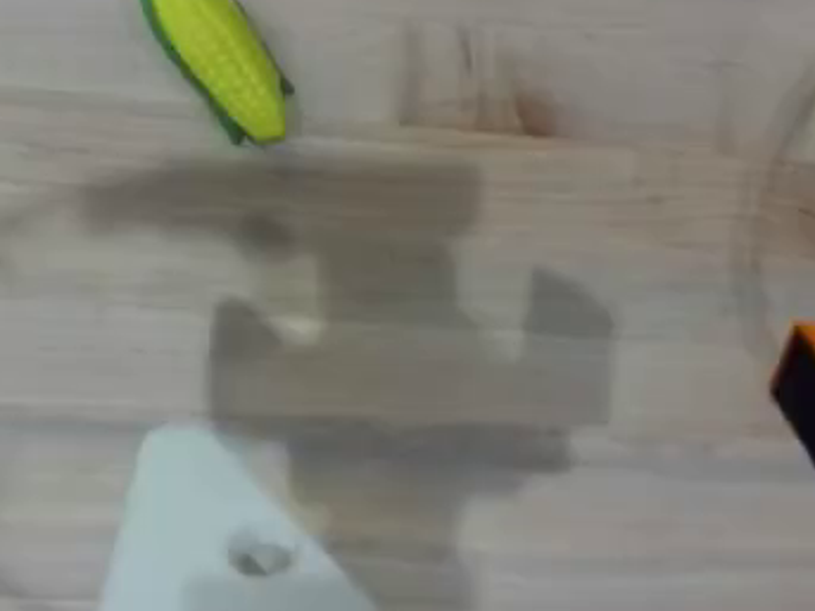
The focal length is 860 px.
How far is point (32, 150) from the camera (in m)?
0.389
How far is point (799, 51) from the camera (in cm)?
43.5
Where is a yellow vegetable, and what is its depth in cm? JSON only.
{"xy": [210, 39], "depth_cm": 37.0}
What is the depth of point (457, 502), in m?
0.416
